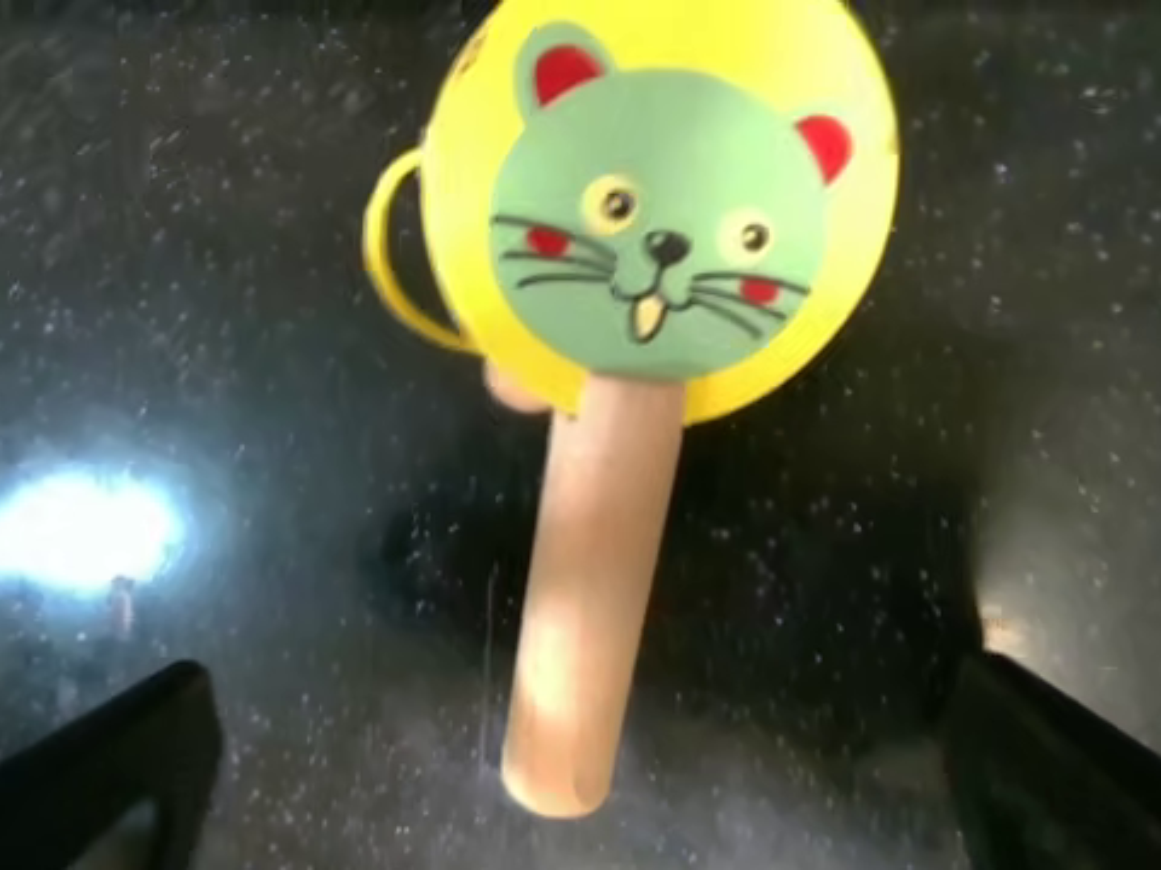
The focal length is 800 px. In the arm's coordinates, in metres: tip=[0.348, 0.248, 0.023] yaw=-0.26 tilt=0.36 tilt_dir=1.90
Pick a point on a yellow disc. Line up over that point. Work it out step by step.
Yellow disc: pixel (782, 49)
Going straight down, the gripper lands at: (535, 685)
Offset right in the picture ≈ 0.024 m
Offset up in the picture ≈ 0.070 m
Picture right, in the arm's axes = (cos(yaw), sin(yaw)) = (cos(-0.26), sin(-0.26)) = (0.966, -0.257)
Picture up, in the arm's axes = (-sin(yaw), cos(yaw)) = (0.257, 0.966)
Move = offset right × picture right + offset up × picture up = 0.024 × (0.966, -0.257) + 0.070 × (0.257, 0.966) = (0.041, 0.061) m
Goal = tip + move = (0.348, 0.248) + (0.041, 0.061) = (0.389, 0.309) m
Length of the move = √(0.041² + 0.061²) = 0.073 m
Lined up to begin with (within 0.02 m)? 0.073 ≥ 0.02, so no
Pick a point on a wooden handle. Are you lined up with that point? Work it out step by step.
Wooden handle: pixel (615, 445)
Going straight down, the gripper lands at: (535, 685)
Offset right in the picture ≈ 0.010 m
Offset up in the picture ≈ 0.033 m
Picture right, in the arm's axes = (cos(yaw), sin(yaw)) = (cos(-0.26), sin(-0.26)) = (0.966, -0.257)
Picture up, in the arm's axes = (-sin(yaw), cos(yaw)) = (0.257, 0.966)
Move = offset right × picture right + offset up × picture up = 0.010 × (0.966, -0.257) + 0.033 × (0.257, 0.966) = (0.018, 0.029) m
Goal = tip + move = (0.348, 0.248) + (0.018, 0.029) = (0.366, 0.277) m
Length of the move = √(0.018² + 0.029²) = 0.034 m
Lined up (within 0.02 m)? 0.034 ≥ 0.02, so no
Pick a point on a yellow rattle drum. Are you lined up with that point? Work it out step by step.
Yellow rattle drum: pixel (651, 160)
Going straight down, the gripper lands at: (535, 685)
Offset right in the picture ≈ 0.013 m
Offset up in the picture ≈ 0.060 m
Picture right, in the arm's axes = (cos(yaw), sin(yaw)) = (cos(-0.26), sin(-0.26)) = (0.966, -0.257)
Picture up, in the arm's axes = (-sin(yaw), cos(yaw)) = (0.257, 0.966)
Move = offset right × picture right + offset up × picture up = 0.013 × (0.966, -0.257) + 0.060 × (0.257, 0.966) = (0.028, 0.055) m
Goal = tip + move = (0.348, 0.248) + (0.028, 0.055) = (0.376, 0.303) m
Length of the move = √(0.028² + 0.055²) = 0.062 m
Lined up (within 0.02 m)? 0.062 ≥ 0.02, so no
